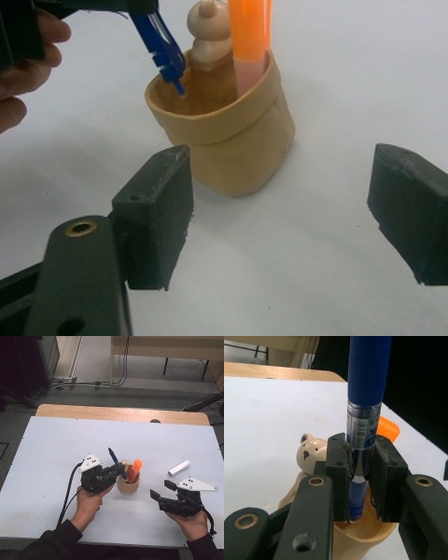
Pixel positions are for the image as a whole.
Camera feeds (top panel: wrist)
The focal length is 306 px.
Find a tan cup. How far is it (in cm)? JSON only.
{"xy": [234, 149], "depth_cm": 17.1}
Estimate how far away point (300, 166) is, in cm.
21.7
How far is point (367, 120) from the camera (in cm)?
23.4
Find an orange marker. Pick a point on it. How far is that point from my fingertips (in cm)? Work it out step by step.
Where the fingertips would meet: pixel (284, 185), depth ≈ 11.2 cm
Orange marker: pixel (250, 36), depth ≈ 14.5 cm
Forward = object depth - fingertip depth = 14.5 - 11.2 = 3.3 cm
Right of the fingertips ≈ -1.4 cm
Down from the fingertips ≈ -6.9 cm
Distance = sqrt(forward^2 + right^2 + down^2) = sqrt(3.3^2 + (-1.4)^2 + (-6.9)^2) = 7.8 cm
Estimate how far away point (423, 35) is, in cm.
29.1
